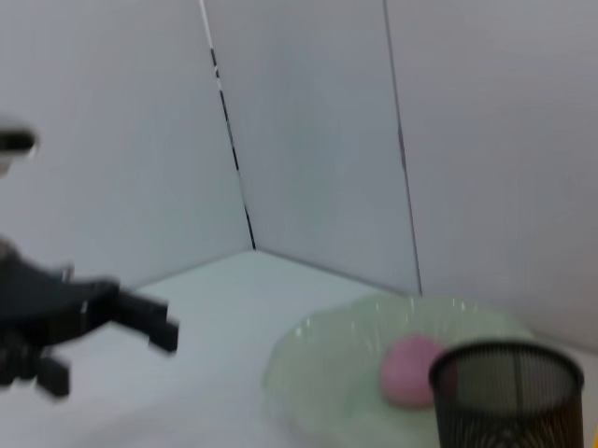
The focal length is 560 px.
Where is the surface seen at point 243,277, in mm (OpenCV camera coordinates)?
(-94, 80, 860)

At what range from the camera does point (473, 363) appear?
0.356 m

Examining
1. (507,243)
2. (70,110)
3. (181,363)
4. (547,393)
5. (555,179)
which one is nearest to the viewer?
(547,393)

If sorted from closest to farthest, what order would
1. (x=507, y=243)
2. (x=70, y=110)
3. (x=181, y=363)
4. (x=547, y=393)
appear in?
1. (x=547, y=393)
2. (x=507, y=243)
3. (x=181, y=363)
4. (x=70, y=110)

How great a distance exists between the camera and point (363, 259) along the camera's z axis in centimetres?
74.8

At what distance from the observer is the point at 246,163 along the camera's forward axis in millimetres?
928

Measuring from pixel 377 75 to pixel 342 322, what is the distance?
27.4cm

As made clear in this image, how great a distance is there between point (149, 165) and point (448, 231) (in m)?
0.487

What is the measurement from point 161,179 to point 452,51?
0.517 m

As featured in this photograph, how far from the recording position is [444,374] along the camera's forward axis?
0.343 m

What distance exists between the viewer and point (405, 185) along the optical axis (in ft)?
2.096

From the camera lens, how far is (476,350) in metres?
0.356

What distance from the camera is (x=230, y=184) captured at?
0.958 meters

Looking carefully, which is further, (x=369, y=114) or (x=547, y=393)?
(x=369, y=114)

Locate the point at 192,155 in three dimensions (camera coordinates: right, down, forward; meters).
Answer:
(-0.181, -0.113, 0.914)

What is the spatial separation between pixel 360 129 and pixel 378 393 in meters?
0.317

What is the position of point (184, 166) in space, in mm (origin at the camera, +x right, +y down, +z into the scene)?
(-193, -94, 909)

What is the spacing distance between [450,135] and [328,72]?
7.72 inches

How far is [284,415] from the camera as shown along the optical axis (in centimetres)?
49.4

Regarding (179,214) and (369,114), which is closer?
(369,114)

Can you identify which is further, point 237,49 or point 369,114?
point 237,49

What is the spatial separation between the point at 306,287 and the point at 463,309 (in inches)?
11.21

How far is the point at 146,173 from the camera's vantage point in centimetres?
87.6
